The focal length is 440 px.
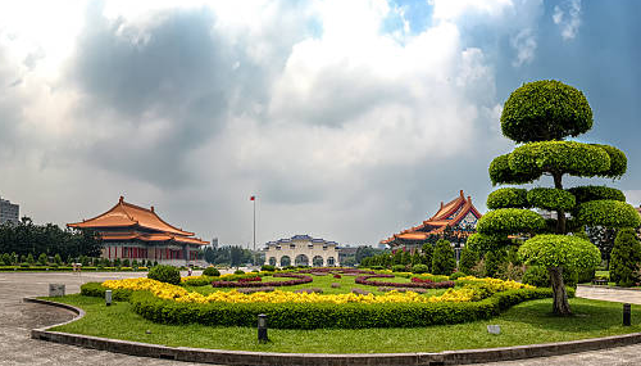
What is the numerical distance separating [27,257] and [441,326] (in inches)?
2185

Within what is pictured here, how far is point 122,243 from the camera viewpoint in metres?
65.2

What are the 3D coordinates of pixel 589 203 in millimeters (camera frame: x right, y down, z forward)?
(7121, 545, 11286)

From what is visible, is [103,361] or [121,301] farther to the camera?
[121,301]

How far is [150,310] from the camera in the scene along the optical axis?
10.6 m

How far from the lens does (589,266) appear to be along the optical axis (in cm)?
968

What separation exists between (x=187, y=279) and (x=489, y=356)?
17.6 m

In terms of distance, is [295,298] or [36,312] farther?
[36,312]

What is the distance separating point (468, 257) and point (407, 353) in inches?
894

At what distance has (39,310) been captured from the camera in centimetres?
1380

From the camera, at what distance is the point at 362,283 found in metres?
22.4

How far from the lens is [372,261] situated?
49291 millimetres

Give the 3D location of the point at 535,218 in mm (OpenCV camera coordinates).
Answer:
(5484, 917, 10941)

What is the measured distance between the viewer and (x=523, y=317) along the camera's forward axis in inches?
442

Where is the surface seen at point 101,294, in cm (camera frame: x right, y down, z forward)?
(-789, 405, 1647)

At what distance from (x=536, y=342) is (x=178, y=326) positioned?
747cm

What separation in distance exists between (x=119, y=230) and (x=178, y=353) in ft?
209

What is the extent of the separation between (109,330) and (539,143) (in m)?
10.9

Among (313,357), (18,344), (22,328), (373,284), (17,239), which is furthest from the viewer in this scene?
(17,239)

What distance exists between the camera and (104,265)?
54070 millimetres

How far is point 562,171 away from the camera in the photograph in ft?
38.1

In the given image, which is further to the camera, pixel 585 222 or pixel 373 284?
pixel 373 284

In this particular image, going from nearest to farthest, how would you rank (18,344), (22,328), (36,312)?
(18,344), (22,328), (36,312)
